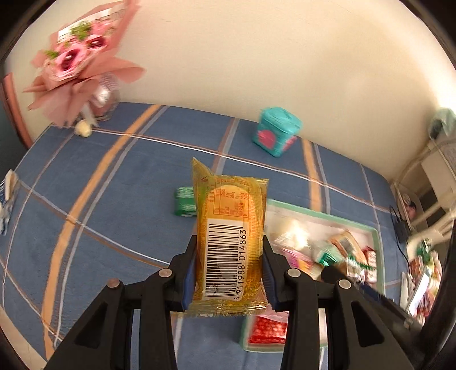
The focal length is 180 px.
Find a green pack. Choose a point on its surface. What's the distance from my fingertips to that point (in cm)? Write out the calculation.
Where the fingertips would meet: pixel (226, 241), depth: about 13.1 cm
Green pack: pixel (185, 207), depth: about 25.2 cm
Forward = object depth - fingertip depth = 25.2 - 13.1 = 12.1 cm
Right of the fingertips: about -6.0 cm
Down from the fingertips: about -1.8 cm
Straight-line distance = sqrt(forward^2 + right^2 + down^2) = sqrt(12.1^2 + (-6.0)^2 + (-1.8)^2) = 13.6 cm
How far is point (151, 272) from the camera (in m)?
0.215
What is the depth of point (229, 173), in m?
0.326
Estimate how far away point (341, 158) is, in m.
0.445
